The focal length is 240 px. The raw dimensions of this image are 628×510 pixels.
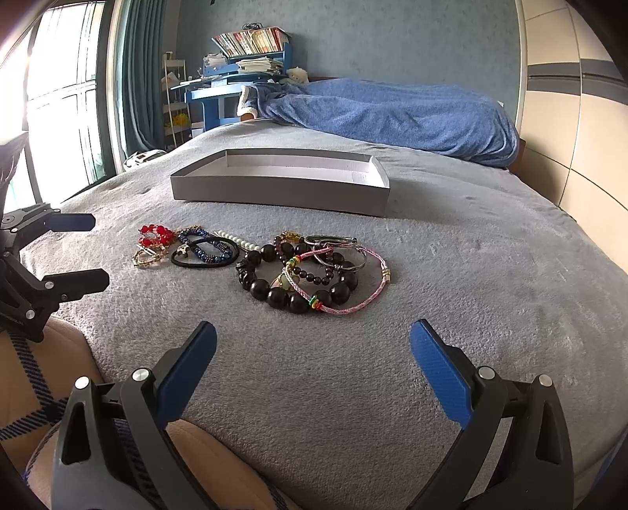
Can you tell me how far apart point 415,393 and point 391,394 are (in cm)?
1.5

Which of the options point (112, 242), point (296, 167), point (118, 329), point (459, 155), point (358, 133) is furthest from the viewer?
point (358, 133)

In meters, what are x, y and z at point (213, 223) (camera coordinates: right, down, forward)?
(-0.108, -0.039, 0.252)

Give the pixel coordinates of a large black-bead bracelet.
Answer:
(283, 296)

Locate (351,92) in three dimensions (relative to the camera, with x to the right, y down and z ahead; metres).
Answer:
(0.220, -0.891, 1.069)

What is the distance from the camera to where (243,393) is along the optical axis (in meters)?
0.11

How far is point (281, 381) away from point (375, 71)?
1.98 metres

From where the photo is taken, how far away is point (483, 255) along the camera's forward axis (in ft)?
0.72

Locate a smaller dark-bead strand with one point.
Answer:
[312,277]

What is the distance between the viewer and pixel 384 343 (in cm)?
13.5

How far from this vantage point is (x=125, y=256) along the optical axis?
0.19 meters

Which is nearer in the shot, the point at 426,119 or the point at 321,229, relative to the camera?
the point at 321,229

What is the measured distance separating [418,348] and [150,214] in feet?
1.09

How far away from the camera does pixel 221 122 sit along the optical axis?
1.79 metres

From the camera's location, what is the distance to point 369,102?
101.4 cm

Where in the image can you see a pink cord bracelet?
(365, 300)

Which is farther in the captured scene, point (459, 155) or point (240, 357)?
point (459, 155)

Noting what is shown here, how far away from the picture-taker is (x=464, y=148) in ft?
2.57

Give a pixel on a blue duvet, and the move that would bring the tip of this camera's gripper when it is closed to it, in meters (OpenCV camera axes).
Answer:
(393, 114), offset (0.367, -0.681, 0.774)

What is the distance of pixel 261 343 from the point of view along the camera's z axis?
0.13 meters

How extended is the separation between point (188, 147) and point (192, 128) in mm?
1606
